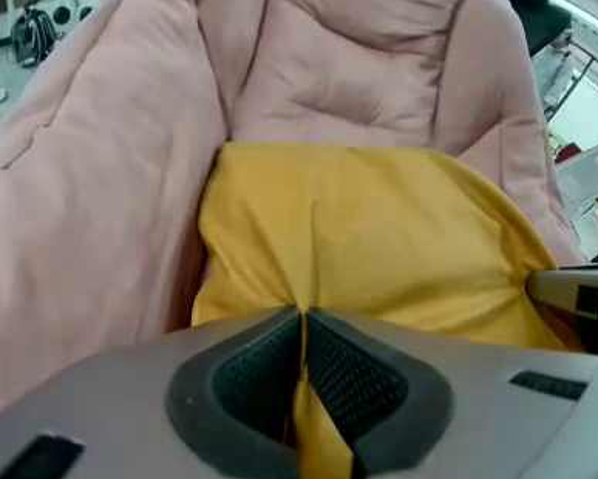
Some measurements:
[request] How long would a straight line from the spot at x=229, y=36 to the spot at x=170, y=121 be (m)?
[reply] 0.166
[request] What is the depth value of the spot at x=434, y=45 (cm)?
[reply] 28.9
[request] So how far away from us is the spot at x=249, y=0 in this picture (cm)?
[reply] 19.6
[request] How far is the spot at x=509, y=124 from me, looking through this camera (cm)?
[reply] 26.1
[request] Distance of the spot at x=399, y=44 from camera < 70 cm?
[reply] Yes.
